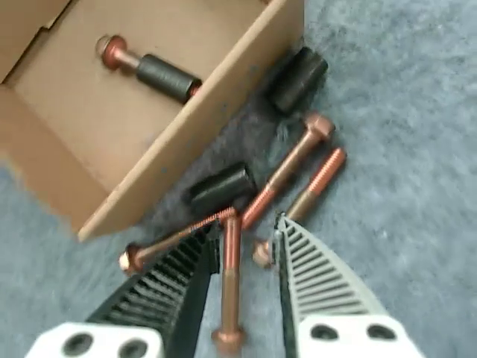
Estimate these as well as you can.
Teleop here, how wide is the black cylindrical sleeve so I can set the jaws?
16 millimetres, roughly.
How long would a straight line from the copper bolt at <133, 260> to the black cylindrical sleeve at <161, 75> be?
Just about 108 millimetres.
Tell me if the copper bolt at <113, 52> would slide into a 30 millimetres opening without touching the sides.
Yes
